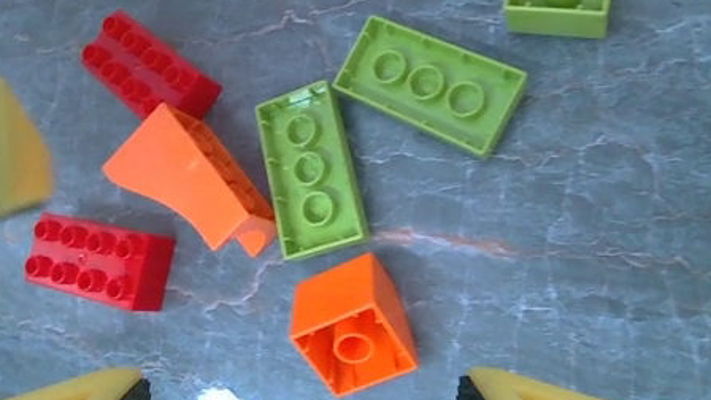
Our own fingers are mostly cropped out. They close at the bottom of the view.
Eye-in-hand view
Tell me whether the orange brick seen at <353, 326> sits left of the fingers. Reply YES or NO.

NO

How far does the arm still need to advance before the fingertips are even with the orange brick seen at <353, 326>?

That'd be 3.7 in.

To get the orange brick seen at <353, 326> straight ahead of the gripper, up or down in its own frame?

It's down in the gripper's frame.

